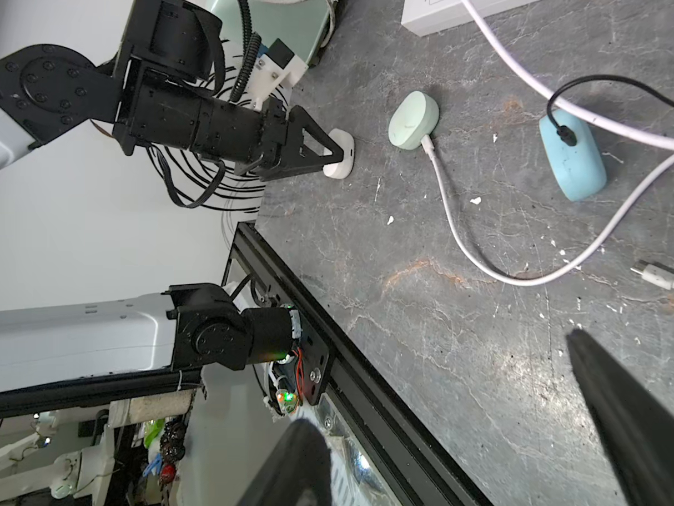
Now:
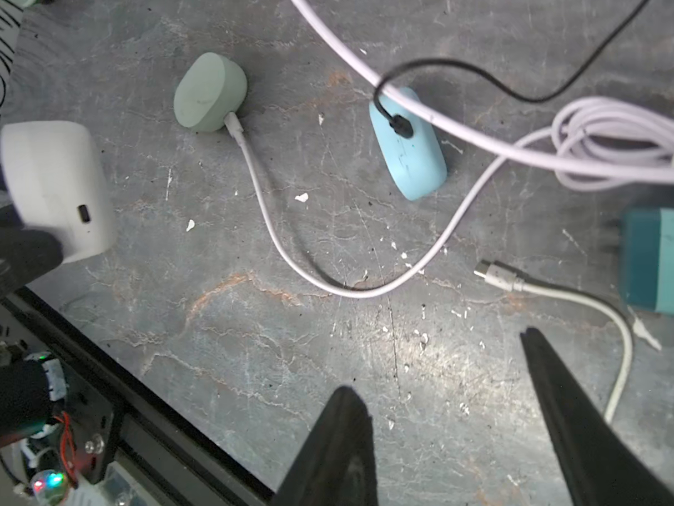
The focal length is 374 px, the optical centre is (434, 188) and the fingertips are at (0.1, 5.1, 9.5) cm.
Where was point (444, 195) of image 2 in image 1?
[603, 200]
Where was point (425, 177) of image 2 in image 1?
[586, 180]
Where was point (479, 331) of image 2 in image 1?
[635, 327]
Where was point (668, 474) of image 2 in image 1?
out of view
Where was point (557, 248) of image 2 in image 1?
out of view
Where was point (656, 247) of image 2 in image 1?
out of view
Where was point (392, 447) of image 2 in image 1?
[543, 423]
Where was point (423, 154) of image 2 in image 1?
[585, 160]
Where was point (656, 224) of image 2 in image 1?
out of view
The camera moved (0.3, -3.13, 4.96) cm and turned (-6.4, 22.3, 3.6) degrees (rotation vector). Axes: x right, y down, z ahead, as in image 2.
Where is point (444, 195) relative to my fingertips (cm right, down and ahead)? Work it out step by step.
Same point in image 1: (603, 200)
Lens distortion: small
With the camera's turn undone = (603, 200) rotated by (6.4, -22.3, -3.6) degrees = (447, 153)
Parallax in y = 153 - 195 = -42 px
Pixels from centre = 153 - 188 = -35 px
Depth = (focal length * move down - pixels from centre * move ahead) / parallax = (374 * (-3.13) - (-35) * 4.96) / (-42) = (-1170.62 - (-173.6)) / (-42) = -997.02 / (-42) = 23.7 cm
Right of the camera = (x - centre x) * depth / focal length = (444 - 434) * 23.7 / 374 = 0.6 cm
Down from the camera = (y - centre y) * depth / focal length = (195 - 188) * 23.7 / 374 = 0.4 cm
Offset = (right, down, depth) - fingertips = (0.6, 0.4, 23.7) - (0.1, 5.1, 9.5) = (0.5, -4.7, 14.2) cm
Would closing now pinch that exact spot? no
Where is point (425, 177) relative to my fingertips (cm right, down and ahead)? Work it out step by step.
Same point in image 1: (586, 180)
Lens distortion: small
With the camera's turn undone = (586, 180) rotated by (6.4, -22.3, -3.6) degrees = (431, 135)
Parallax in y = 135 - 177 = -42 px
Pixels from centre = 135 - 188 = -53 px
Depth = (focal length * move down - pixels from centre * move ahead) / parallax = (374 * (-3.13) - (-53) * 4.96) / (-42) = (-1170.62 - (-262.88)) / (-42) = -907.74 / (-42) = 21.6 cm
Right of the camera = (x - centre x) * depth / focal length = (425 - 434) * 21.6 / 374 = -0.5 cm
Down from the camera = (y - centre y) * depth / focal length = (177 - 188) * 21.6 / 374 = -0.6 cm
Offset = (right, down, depth) - fingertips = (-0.5, -0.6, 21.6) - (0.1, 5.1, 9.5) = (-0.6, -5.7, 12.1) cm
Would closing now pinch that exact spot? no
